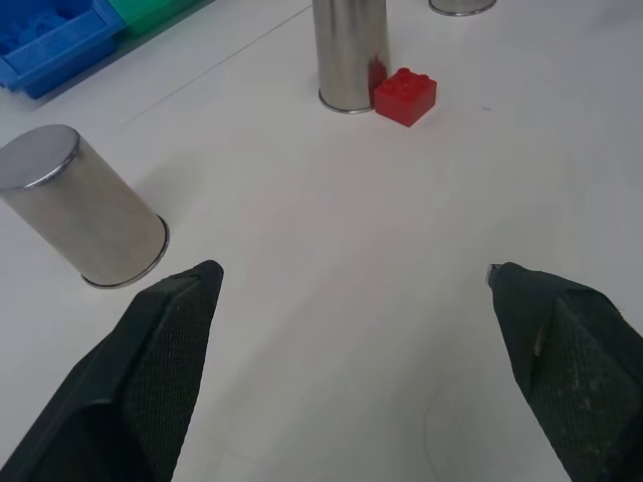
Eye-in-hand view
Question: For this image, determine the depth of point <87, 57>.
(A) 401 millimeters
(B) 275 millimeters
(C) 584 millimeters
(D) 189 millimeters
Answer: (A)

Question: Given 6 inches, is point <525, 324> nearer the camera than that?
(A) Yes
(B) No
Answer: (A)

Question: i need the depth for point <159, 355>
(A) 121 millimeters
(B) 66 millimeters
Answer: (B)

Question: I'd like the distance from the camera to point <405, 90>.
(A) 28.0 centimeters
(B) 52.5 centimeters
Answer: (A)

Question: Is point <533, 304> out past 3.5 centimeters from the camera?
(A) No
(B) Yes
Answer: (B)

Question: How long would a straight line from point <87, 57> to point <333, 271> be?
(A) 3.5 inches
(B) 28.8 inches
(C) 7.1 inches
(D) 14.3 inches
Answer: (D)

